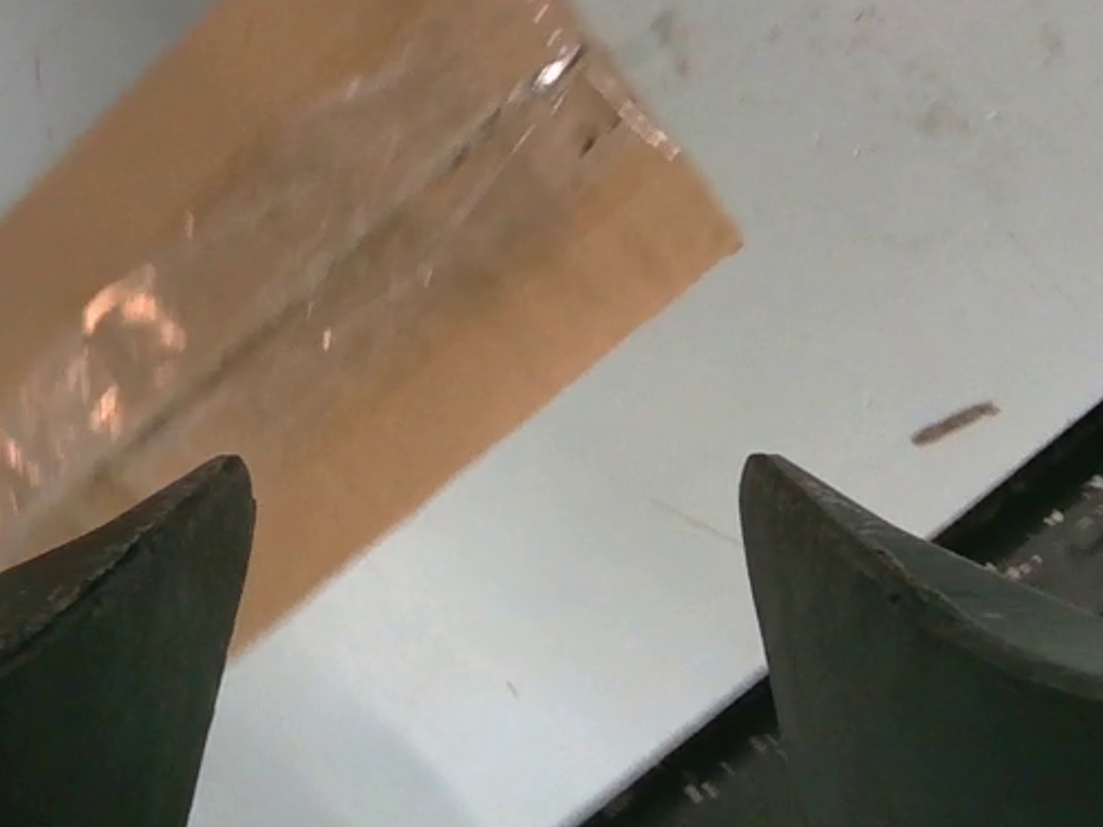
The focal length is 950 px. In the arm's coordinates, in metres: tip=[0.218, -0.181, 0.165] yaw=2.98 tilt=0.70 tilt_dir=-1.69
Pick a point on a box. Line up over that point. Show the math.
Box: at (378, 212)
Going straight down, the gripper lands at: (507, 409)
Error right in the picture ≈ -0.024 m
Error up in the picture ≈ 0.039 m
Picture right, in the arm's axes = (cos(yaw), sin(yaw)) = (cos(2.98), sin(2.98)) = (-0.987, 0.161)
Picture up, in the arm's axes = (-sin(yaw), cos(yaw)) = (-0.161, -0.987)
Move = error right × picture right + error up × picture up = -0.024 × (-0.987, 0.161) + 0.039 × (-0.161, -0.987) = (0.017, -0.042) m
Target = tip + move = (0.218, -0.181) + (0.017, -0.042) = (0.235, -0.223) m
Length of the move = √(0.017² + (-0.042)²) = 0.045 m
Lined up before moving (within 0.02 m)? 0.045 ≥ 0.02, so no
